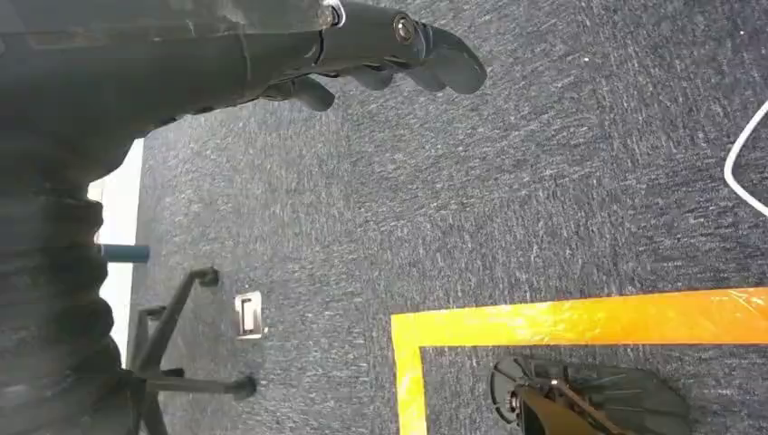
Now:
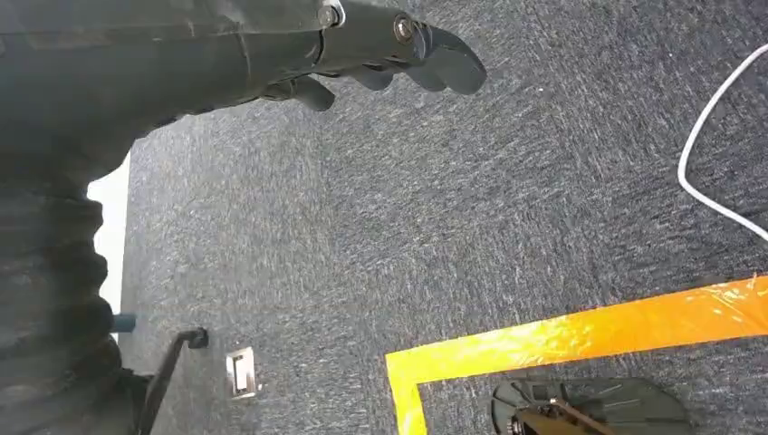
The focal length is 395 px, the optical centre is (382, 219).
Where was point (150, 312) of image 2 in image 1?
[164, 246]
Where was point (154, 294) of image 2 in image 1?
[168, 229]
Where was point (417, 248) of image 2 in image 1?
[433, 214]
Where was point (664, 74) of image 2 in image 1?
[730, 55]
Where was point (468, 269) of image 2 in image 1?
[484, 241]
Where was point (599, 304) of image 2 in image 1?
[614, 292]
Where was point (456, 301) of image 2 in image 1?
[467, 271]
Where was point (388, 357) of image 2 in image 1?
[393, 318]
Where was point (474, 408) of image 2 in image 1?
[473, 376]
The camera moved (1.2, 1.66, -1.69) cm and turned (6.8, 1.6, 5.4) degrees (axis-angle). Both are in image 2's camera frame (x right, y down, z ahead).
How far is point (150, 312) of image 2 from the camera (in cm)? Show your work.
Match in image 1: (164, 246)
Lens distortion: small
With the camera's turn undone = (164, 246) rotated by (-6.8, -1.6, -5.4) degrees = (151, 316)
Parallax in y = 316 - 312 = 4 px, too small to triangulate
Depth by eye ≈ 184.9 cm
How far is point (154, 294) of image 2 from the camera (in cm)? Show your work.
Match in image 1: (168, 229)
Lens distortion: small
With the camera's turn undone = (168, 229) rotated by (-6.8, -1.6, -5.4) degrees = (155, 298)
Parallax in y = 298 - 294 = 4 px, too small to triangulate
Depth by eye ≈ 183.8 cm
